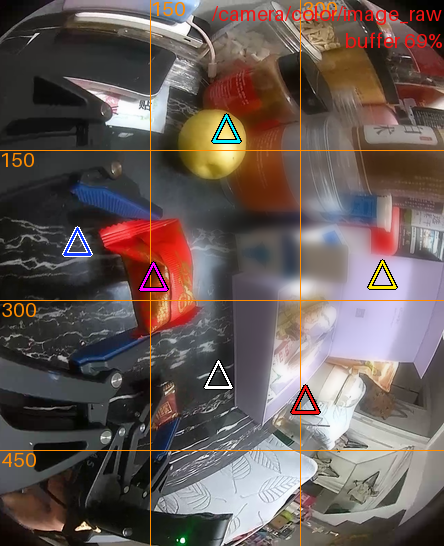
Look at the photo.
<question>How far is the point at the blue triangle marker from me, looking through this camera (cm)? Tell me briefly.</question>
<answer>Approximately 12.3 centimeters.</answer>
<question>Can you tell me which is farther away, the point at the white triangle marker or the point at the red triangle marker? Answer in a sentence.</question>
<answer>That would be the point at the red triangle marker.</answer>
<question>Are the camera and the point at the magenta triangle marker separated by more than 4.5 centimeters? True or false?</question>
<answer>True.</answer>
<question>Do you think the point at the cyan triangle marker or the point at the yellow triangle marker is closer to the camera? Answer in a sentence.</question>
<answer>The point at the cyan triangle marker is closer.</answer>
